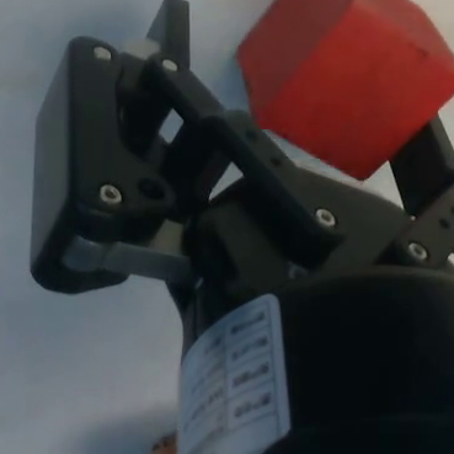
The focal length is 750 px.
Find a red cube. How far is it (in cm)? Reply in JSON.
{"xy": [347, 67], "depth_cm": 22.2}
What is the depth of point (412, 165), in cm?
23.9
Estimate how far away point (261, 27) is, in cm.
26.3
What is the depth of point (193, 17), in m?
0.266
